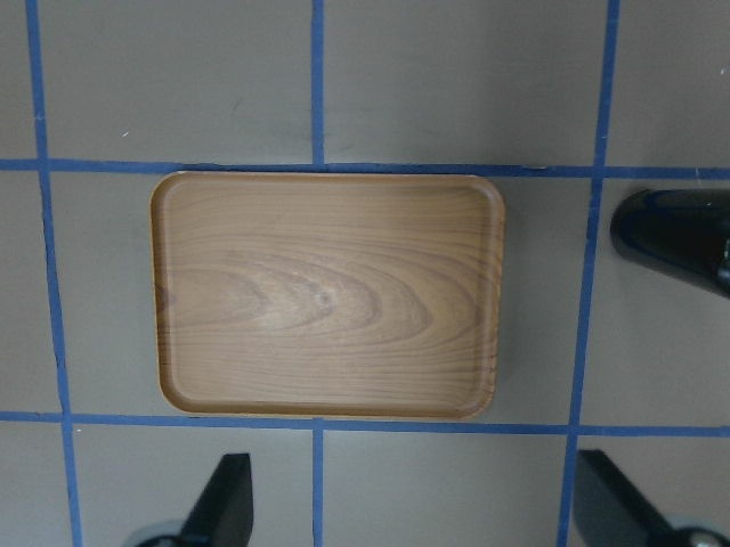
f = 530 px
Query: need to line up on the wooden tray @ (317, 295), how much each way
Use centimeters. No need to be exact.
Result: The move is 6 centimetres left and 0 centimetres up.
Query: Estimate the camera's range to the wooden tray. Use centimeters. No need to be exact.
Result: Looks like 48 centimetres.
